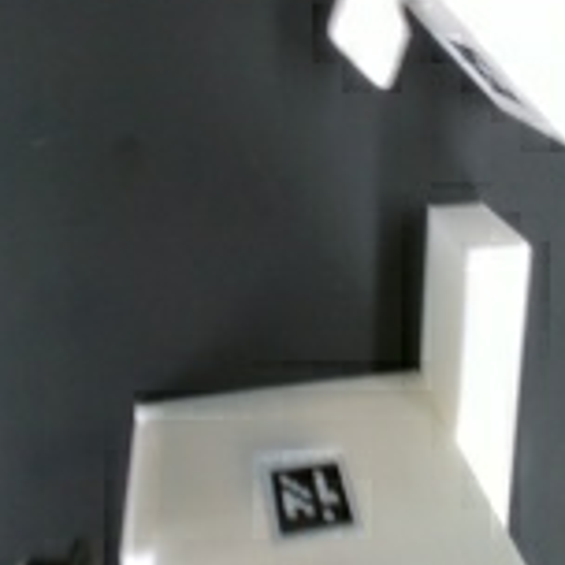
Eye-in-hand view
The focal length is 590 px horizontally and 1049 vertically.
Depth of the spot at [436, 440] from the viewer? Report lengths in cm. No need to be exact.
Approx. 18 cm.
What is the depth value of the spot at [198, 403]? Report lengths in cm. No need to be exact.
Approx. 20 cm.
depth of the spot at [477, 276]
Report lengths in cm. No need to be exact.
Approx. 18 cm.
